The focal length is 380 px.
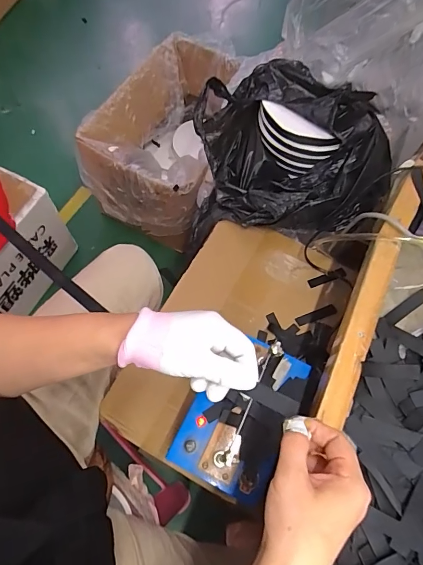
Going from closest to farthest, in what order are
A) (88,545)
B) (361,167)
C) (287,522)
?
(287,522) < (88,545) < (361,167)

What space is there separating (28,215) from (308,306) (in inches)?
27.36

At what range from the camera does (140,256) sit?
0.693 m

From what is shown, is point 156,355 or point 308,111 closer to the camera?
point 156,355

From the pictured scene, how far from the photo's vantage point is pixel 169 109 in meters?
1.200

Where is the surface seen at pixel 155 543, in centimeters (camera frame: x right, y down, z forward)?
(-6.9, 32.0, 46.7)

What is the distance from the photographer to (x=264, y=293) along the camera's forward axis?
64.9cm

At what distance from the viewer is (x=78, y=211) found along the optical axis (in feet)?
4.145

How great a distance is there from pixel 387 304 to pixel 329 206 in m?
0.249

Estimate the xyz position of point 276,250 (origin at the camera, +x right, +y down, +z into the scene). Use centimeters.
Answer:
(11.7, -5.8, 68.8)

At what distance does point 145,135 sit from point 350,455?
1100 millimetres

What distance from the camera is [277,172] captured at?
729 mm

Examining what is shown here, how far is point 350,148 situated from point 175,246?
0.654 meters

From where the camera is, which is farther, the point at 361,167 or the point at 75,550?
the point at 361,167

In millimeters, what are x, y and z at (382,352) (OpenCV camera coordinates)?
(189, 77, 420)

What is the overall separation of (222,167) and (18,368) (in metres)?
0.545

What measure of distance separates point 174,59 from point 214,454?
1.114 metres

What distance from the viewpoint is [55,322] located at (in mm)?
345

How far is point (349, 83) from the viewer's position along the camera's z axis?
26.48 inches

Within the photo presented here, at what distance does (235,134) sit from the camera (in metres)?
0.769

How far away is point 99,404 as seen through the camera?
555mm

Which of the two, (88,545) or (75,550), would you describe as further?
(88,545)

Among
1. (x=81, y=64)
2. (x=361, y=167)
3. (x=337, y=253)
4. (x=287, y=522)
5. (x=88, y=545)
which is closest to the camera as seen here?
(x=287, y=522)
